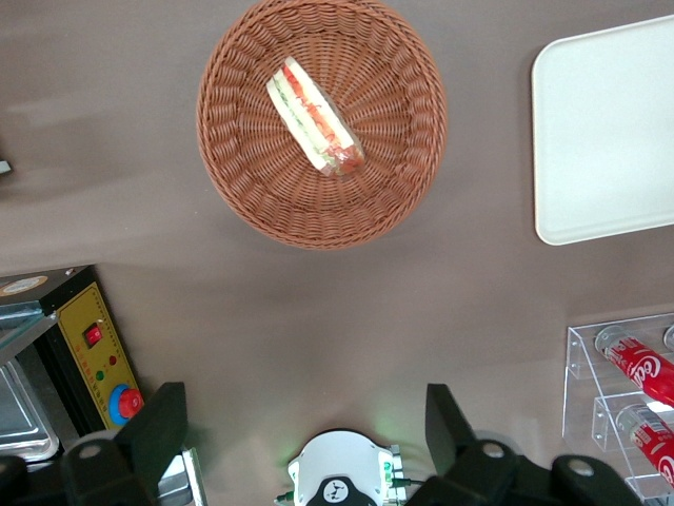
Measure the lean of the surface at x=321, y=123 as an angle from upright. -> approx. 48 deg
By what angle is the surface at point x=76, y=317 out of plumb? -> approx. 1 deg
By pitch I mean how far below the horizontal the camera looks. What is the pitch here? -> approx. 69 deg
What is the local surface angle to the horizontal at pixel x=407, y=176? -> approx. 59 deg
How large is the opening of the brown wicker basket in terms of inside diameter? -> approx. 274 mm
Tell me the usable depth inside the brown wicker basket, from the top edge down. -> approx. 45 mm
